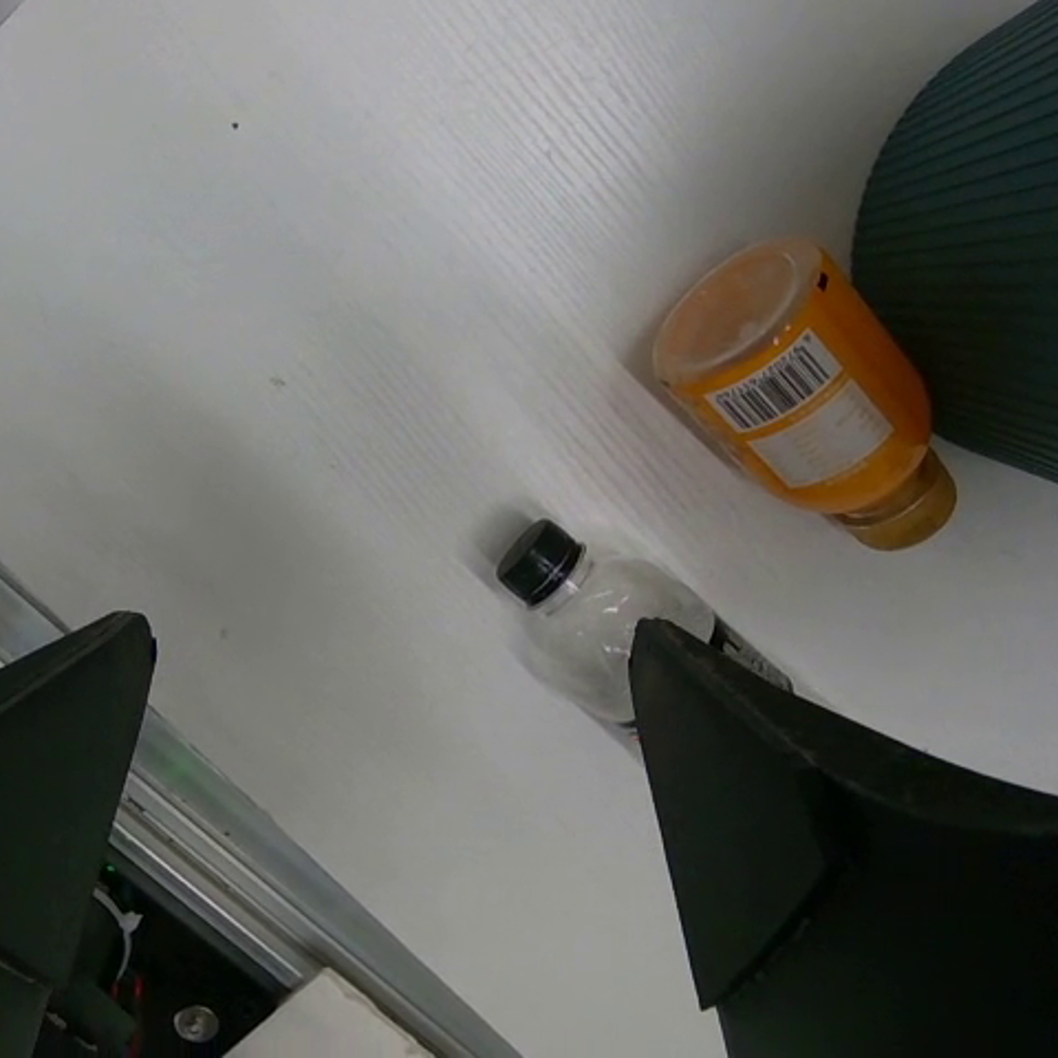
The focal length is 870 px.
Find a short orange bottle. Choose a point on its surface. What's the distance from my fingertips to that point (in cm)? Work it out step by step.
Where the fingertips would meet: pixel (386, 635), depth: about 14.9 cm
Short orange bottle: pixel (774, 353), depth: about 26.2 cm
Ahead = object depth - fingertip depth = 26.2 - 14.9 = 11.3 cm
Right of the fingertips: about 11.4 cm
Down from the fingertips: about -7.3 cm
Total distance = sqrt(ahead^2 + right^2 + down^2) = sqrt(11.3^2 + 11.4^2 + (-7.3)^2) = 17.6 cm
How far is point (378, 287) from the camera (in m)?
0.326
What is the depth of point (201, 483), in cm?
34.5
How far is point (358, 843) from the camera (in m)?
0.385
